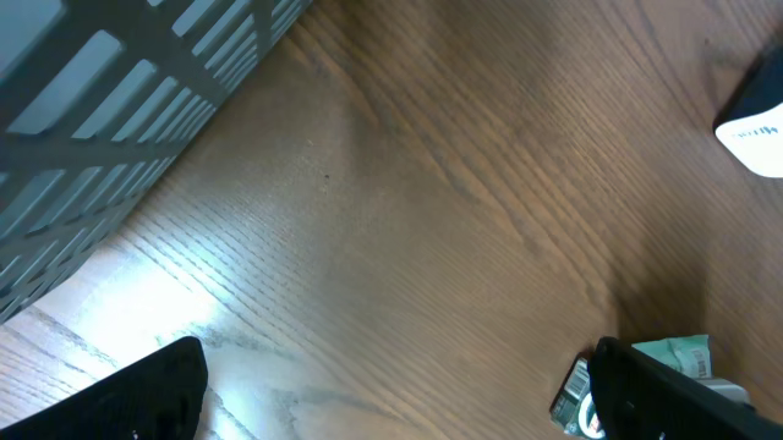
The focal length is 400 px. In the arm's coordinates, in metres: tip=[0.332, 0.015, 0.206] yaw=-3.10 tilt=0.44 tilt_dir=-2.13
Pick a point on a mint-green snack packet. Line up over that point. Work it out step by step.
Mint-green snack packet: at (680, 353)
Where the gripper would land: (321, 238)
Gap right in the picture: about 0.332 m
Gap up in the picture: about -0.118 m
Picture right, in the arm's axes = (cos(yaw), sin(yaw)) = (cos(-3.10), sin(-3.10)) = (-0.999, -0.042)
Picture up, in the arm's axes = (-sin(yaw), cos(yaw)) = (0.042, -0.999)
Move = gap right * picture right + gap up * picture up = 0.332 * (-0.999, -0.042) + (-0.118) * (0.042, -0.999) = (-0.337, 0.104) m
New position = tip + move = (0.332, 0.015) + (-0.337, 0.104) = (-0.005, 0.119) m
Length of the move = sqrt((-0.337)^2 + 0.104^2) = 0.353 m
Lined up to begin with (within 0.02 m)? 0.353 >= 0.02, so no
